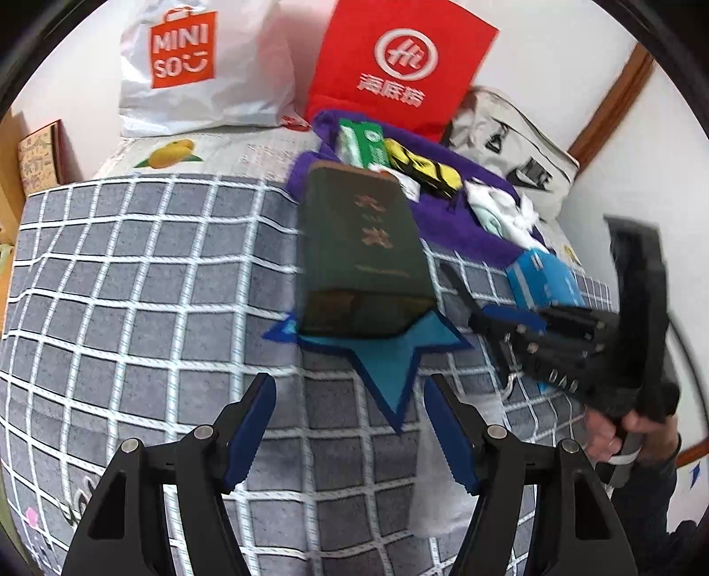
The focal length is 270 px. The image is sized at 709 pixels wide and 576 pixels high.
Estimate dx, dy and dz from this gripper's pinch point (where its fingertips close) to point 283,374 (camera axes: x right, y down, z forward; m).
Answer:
(-0.041, 0.006, 0.032)

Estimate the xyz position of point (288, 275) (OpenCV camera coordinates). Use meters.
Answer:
(-0.046, -0.024, 0.200)

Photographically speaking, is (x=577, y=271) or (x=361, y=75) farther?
(x=577, y=271)

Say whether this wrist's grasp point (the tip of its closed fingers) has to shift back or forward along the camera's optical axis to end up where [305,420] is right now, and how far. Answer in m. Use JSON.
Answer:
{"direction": "forward", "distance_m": 0.020}

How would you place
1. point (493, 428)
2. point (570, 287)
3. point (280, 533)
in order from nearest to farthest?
point (493, 428) → point (280, 533) → point (570, 287)

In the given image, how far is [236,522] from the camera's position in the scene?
0.108 m

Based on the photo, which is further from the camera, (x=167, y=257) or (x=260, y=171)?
(x=260, y=171)

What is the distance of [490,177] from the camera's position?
386 mm

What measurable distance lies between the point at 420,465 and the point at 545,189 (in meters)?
0.544

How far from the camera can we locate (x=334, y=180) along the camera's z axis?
17.7 centimetres

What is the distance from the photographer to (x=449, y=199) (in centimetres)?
31.5

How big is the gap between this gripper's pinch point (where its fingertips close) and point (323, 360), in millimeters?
51

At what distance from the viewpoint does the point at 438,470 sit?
158 mm

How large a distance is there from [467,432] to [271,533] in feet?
0.411

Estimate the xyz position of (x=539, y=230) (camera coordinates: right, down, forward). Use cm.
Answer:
(36.9, -15.2, 42.2)

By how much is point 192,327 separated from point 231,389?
0.049m

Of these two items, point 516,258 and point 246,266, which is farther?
point 516,258

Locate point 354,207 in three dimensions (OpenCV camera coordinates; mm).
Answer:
(3, -65, 169)

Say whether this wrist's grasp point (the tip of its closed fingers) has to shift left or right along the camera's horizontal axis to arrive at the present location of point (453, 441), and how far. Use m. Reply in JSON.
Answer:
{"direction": "right", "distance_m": 0.035}

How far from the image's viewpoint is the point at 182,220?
18.4 centimetres

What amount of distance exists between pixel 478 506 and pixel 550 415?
24.8 centimetres

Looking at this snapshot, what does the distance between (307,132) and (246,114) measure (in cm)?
9.4

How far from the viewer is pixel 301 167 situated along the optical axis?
200mm

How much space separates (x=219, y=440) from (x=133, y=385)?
112mm

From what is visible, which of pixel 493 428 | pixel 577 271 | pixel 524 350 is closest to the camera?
pixel 493 428

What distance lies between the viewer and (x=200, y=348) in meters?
0.151

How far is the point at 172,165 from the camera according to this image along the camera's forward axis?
0.223m
